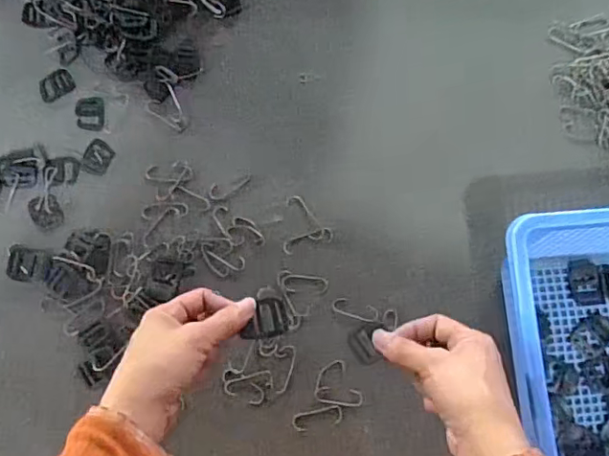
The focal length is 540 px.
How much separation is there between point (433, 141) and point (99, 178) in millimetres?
328

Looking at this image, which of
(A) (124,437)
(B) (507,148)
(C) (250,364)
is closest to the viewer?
(A) (124,437)

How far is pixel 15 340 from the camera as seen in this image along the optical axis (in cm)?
48.3

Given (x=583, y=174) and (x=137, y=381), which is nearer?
(x=137, y=381)

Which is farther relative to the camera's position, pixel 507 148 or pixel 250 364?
pixel 507 148

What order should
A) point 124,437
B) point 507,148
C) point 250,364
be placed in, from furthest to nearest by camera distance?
point 507,148
point 250,364
point 124,437

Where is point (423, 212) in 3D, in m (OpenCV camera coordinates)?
(0.116, -0.015, 0.521)

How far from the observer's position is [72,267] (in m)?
0.49

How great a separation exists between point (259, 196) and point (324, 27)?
19.1 centimetres

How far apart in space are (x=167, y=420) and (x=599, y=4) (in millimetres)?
556

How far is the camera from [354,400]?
47.2 centimetres

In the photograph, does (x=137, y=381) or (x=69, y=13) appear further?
(x=69, y=13)

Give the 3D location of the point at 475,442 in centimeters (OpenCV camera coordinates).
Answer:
(10.2, 12.8, 32.0)

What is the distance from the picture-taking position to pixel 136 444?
0.31 metres

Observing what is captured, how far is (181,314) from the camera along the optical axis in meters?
0.39

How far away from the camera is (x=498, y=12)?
55.0 centimetres

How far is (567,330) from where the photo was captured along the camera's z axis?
484 millimetres

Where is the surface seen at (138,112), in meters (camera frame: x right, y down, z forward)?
(-0.161, -0.112, 0.520)

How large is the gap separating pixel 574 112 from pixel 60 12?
51.2cm

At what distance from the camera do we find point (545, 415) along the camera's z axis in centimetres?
38.0

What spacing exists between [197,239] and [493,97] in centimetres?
32.6

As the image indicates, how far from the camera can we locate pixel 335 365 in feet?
1.57

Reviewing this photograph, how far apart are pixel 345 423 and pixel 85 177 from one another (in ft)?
1.08
